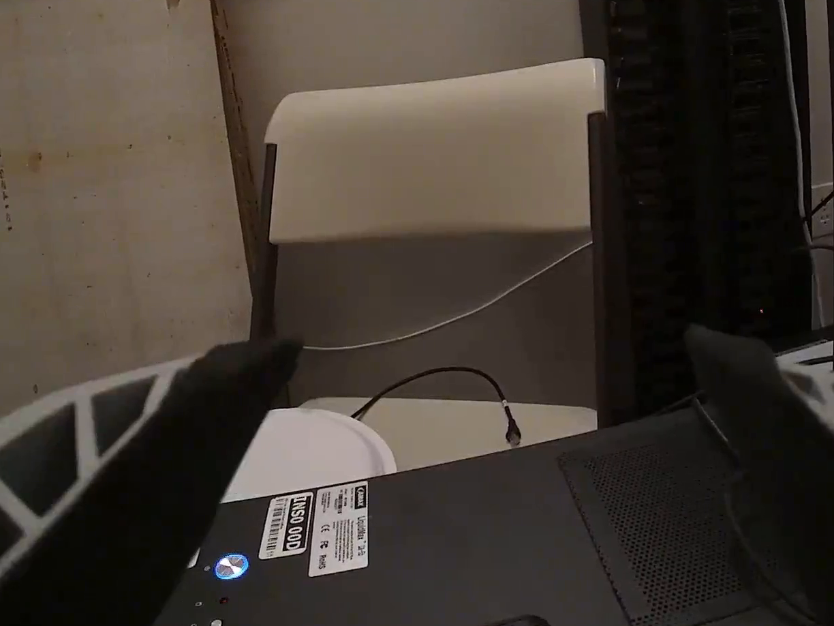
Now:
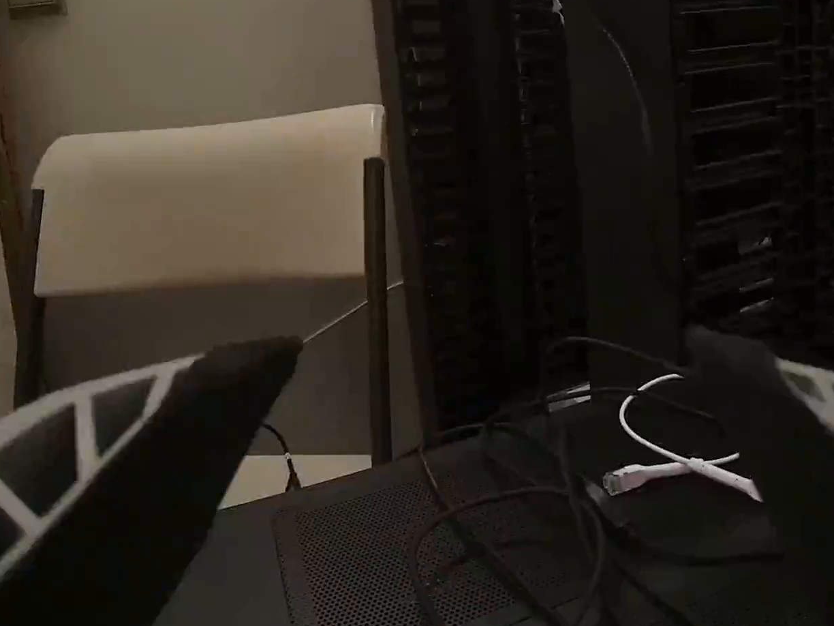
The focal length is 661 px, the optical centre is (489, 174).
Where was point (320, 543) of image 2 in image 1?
[614, 489]
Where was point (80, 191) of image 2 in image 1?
[311, 146]
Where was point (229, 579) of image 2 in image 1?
[529, 520]
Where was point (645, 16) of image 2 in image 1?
out of view
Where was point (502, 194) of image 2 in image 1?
[708, 152]
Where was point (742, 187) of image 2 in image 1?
out of view
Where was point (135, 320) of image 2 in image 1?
[348, 268]
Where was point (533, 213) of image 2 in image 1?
[740, 172]
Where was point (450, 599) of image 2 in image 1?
[762, 551]
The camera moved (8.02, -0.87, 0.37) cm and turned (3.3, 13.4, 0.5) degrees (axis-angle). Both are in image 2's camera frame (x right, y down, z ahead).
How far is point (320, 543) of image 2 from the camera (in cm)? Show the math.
Same point in image 1: (614, 489)
Lens distortion: too large to triangulate
Estimated depth ≈ 34.5 cm
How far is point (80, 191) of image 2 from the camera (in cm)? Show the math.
Same point in image 1: (311, 146)
Lens distortion: too large to triangulate
Estimated depth ≈ 81.7 cm
